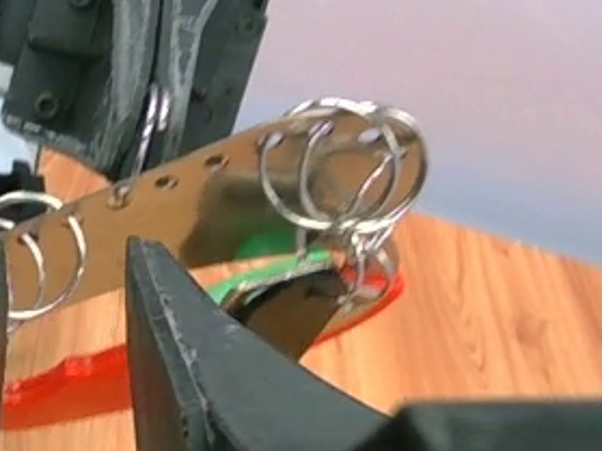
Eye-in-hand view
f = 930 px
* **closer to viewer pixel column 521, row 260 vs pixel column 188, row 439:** Pixel column 188, row 439
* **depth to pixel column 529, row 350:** 33 in
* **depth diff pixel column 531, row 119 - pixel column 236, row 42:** 25 in
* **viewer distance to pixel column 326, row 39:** 31 in
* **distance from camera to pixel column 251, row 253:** 6 in
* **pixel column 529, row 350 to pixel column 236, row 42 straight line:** 25 in
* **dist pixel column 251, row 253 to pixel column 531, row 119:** 29 in
